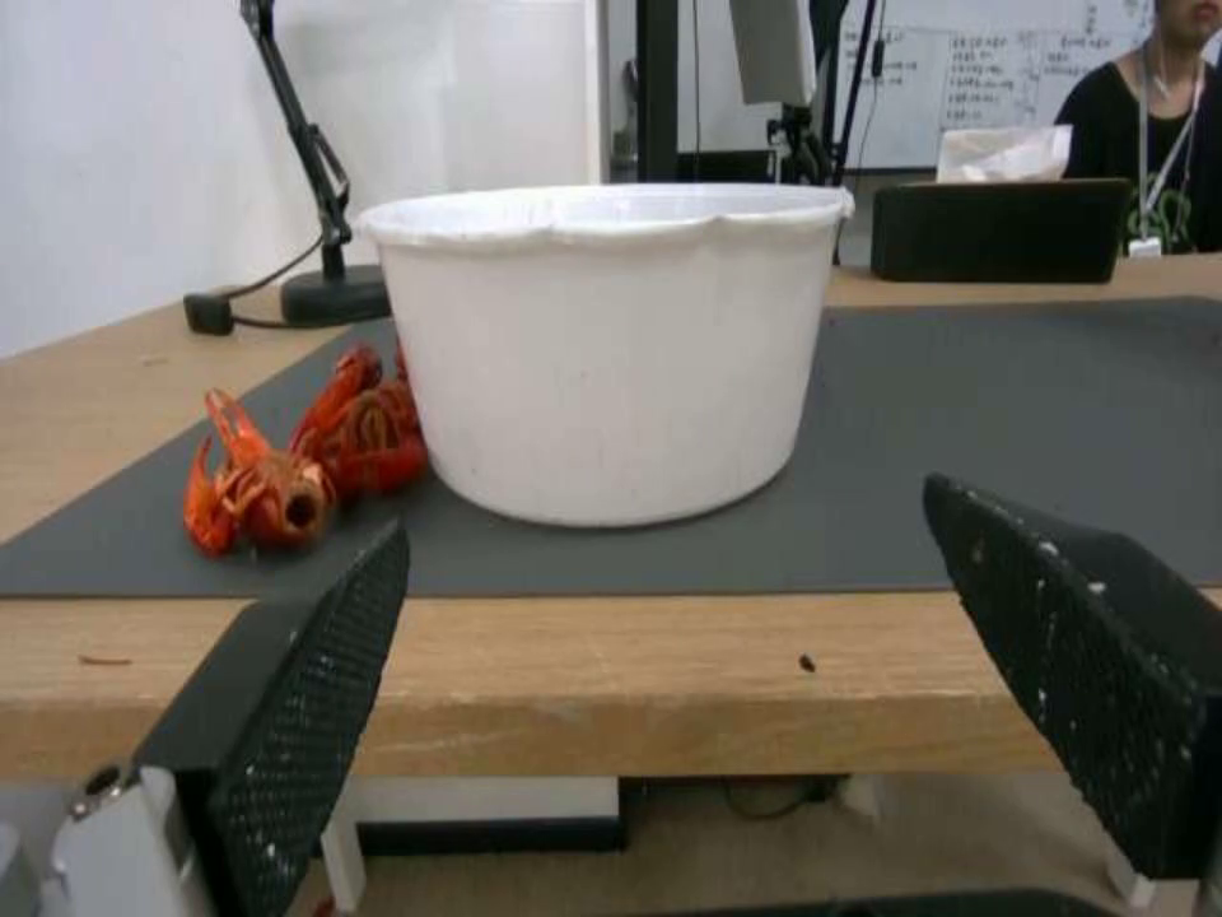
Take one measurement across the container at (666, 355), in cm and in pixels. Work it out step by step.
True size ≈ 16.9 cm
Edge pixels: (405, 355), (812, 355)
Size in pixels = 812 − 405 = 407 px
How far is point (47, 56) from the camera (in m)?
0.739
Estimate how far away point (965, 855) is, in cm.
99.4
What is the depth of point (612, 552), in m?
0.235
